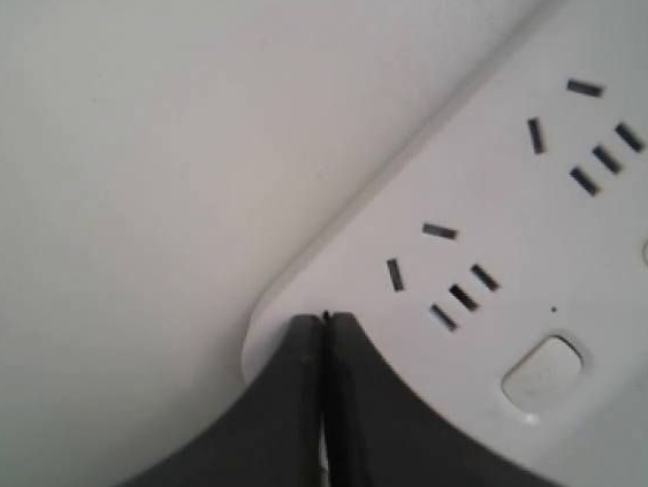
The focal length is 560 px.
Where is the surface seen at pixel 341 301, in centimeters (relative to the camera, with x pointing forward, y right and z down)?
(13.3, 0.4, 1.3)

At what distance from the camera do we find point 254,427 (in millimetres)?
74

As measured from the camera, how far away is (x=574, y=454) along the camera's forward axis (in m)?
0.146

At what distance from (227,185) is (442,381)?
6.9 centimetres

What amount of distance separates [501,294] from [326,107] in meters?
0.060

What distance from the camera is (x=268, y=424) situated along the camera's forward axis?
7.5 cm

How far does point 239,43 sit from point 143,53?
22 mm

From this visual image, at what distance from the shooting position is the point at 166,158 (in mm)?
134

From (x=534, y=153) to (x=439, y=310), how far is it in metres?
0.041

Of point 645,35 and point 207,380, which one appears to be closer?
point 645,35

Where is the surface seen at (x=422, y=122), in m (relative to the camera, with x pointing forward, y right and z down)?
(0.134, 0.023, -0.029)

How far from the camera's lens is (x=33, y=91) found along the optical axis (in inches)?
5.16

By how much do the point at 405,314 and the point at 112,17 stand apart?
9.6cm

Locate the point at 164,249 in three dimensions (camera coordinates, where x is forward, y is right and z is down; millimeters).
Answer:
(138, -39, 1)

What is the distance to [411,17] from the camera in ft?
0.426

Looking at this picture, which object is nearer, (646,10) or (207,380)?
(646,10)

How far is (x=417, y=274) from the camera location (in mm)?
132

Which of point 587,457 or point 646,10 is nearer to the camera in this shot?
point 646,10

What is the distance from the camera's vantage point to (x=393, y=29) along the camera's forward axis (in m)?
0.130

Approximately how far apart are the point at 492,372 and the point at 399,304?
0.027 m

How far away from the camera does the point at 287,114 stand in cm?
13.3
